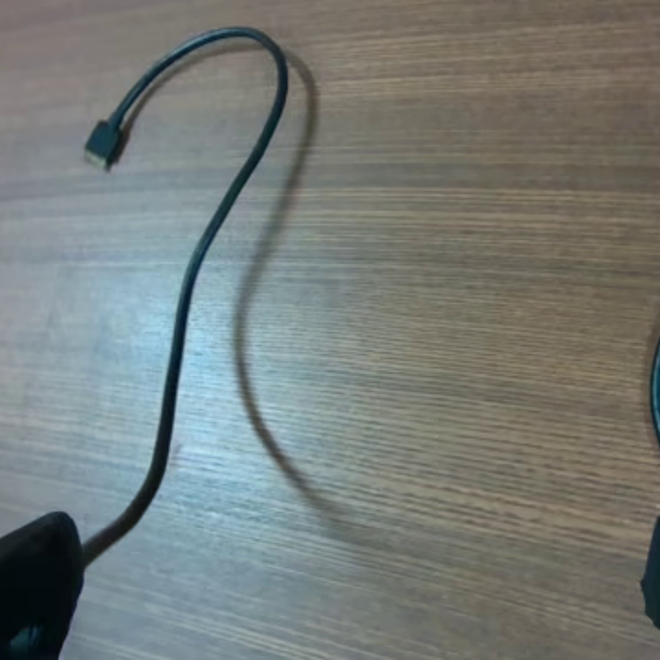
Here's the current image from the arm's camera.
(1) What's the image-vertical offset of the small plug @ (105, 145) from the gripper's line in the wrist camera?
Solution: up by 0.024 metres
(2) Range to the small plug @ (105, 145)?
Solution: 0.355 metres
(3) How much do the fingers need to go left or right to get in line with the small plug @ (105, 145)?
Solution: left by 0.163 metres
